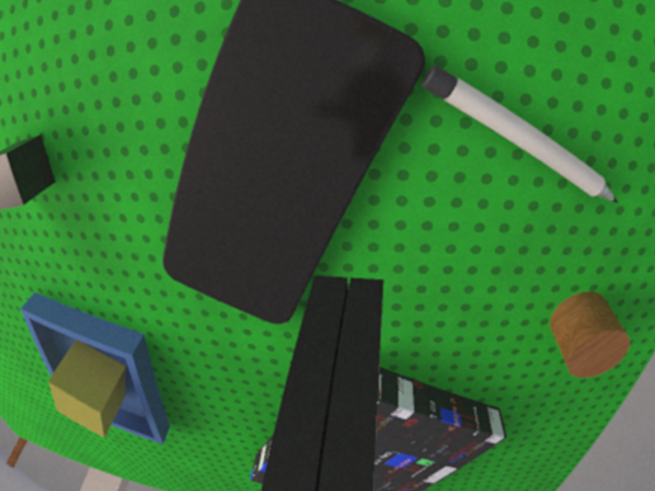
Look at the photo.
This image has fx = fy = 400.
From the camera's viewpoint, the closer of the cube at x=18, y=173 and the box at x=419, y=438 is the cube.
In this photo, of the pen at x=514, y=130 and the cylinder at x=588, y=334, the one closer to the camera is the pen.
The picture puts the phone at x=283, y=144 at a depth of 0.155 metres.
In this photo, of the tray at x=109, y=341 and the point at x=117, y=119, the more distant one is the tray at x=109, y=341.
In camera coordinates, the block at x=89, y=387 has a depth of 0.236 metres.
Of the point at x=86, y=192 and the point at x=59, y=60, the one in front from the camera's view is the point at x=59, y=60.
